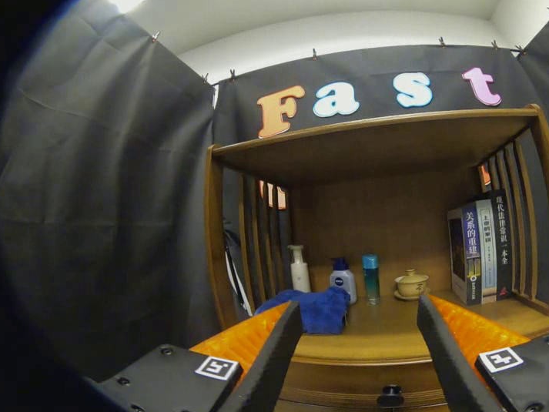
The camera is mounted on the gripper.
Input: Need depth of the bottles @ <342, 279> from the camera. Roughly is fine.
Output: 610 mm
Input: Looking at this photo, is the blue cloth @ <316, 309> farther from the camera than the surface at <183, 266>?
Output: nope
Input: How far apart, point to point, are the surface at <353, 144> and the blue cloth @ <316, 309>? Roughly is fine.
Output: 355 mm
